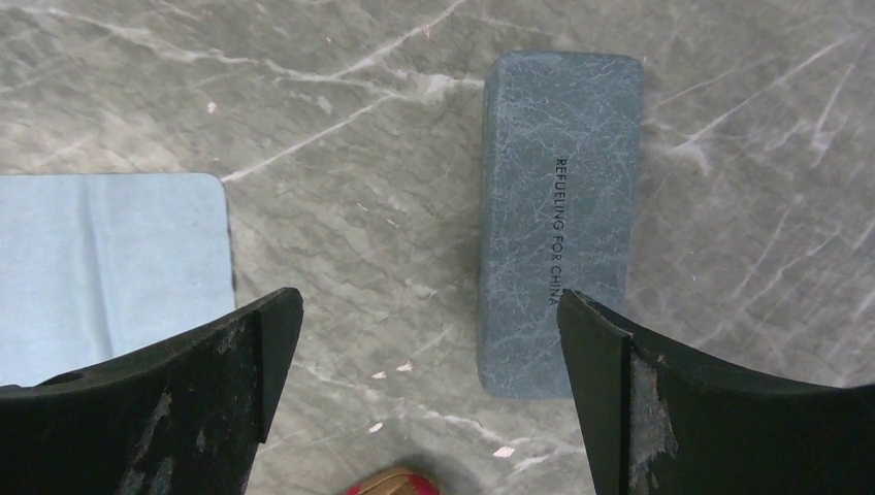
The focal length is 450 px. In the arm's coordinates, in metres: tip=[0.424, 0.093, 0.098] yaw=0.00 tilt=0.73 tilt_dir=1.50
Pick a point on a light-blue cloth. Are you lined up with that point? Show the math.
Light-blue cloth: at (117, 275)
Going straight down, the gripper lands at: (425, 256)
Offset right in the picture ≈ -0.159 m
Offset up in the picture ≈ -0.008 m
Picture right, in the arm's axes = (cos(yaw), sin(yaw)) = (cos(0.00), sin(0.00)) = (1.000, 0.000)
Picture up, in the arm's axes = (-sin(yaw), cos(yaw)) = (0.000, 1.000)
Move = offset right · picture right + offset up · picture up = -0.159 · (1.000, 0.000) + (-0.008) · (0.000, 1.000) = (-0.159, -0.008) m
New position = tip + move = (0.424, 0.093) + (-0.159, -0.008) = (0.265, 0.085) m
Distance to move = √((-0.159)² + (-0.008)²) = 0.159 m
Lined up (within 0.02 m)? 0.159 ≥ 0.02, so no
